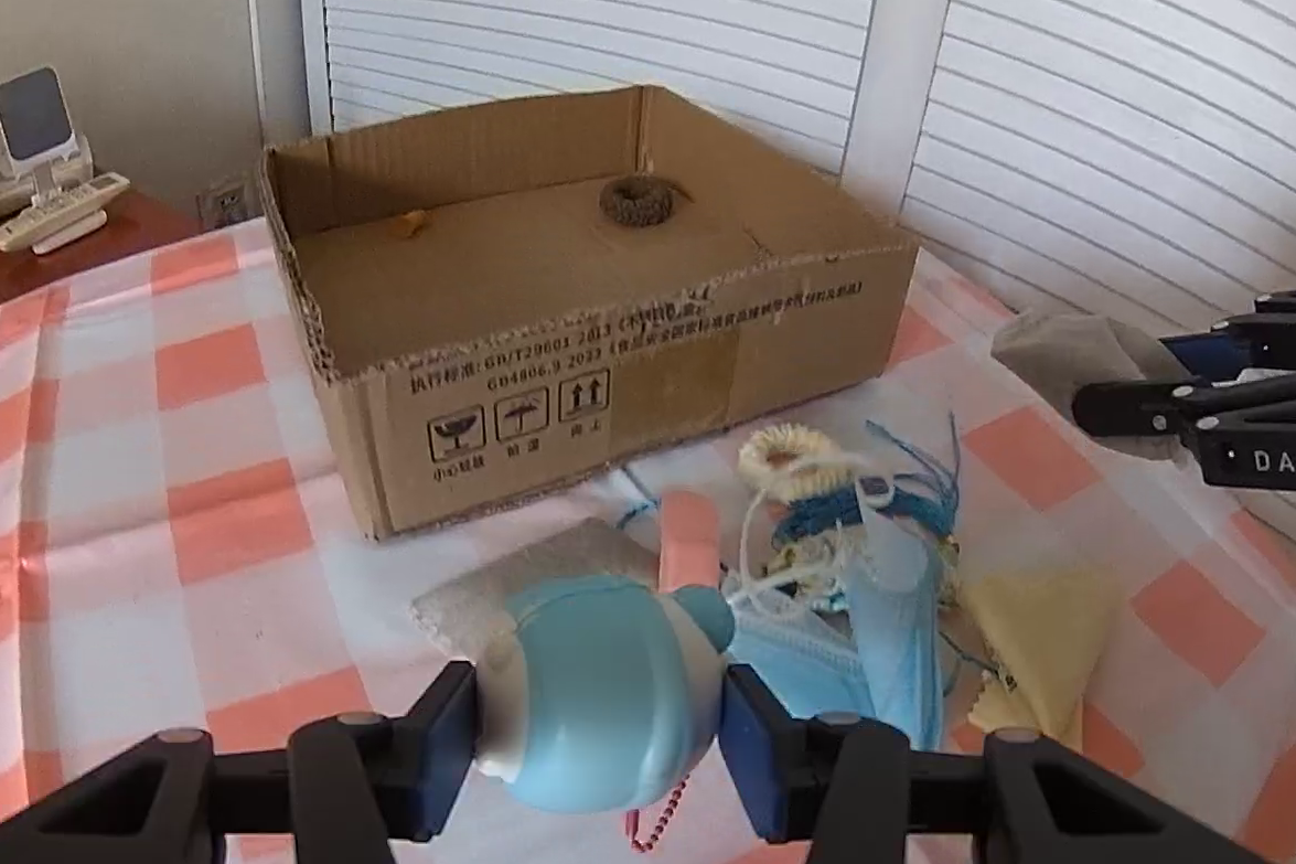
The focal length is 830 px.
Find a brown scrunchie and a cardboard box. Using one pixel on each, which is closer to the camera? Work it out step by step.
Brown scrunchie: pixel (639, 201), depth ≈ 45.0 cm
Cardboard box: pixel (503, 344), depth ≈ 26.2 cm
Depths: 26.2 < 45.0
Answer: cardboard box
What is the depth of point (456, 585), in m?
0.276
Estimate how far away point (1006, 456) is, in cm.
35.3
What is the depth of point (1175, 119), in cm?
38.2
